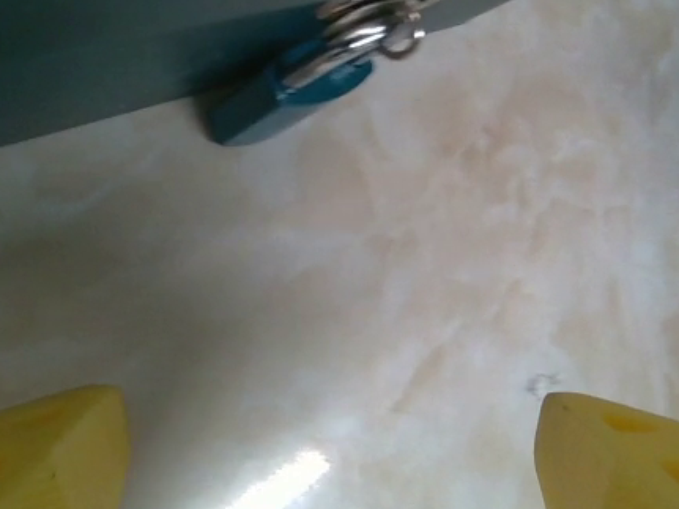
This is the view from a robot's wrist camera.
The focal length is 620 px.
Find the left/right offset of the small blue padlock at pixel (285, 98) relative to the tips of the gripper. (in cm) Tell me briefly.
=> Roughly 0.8 centimetres left.
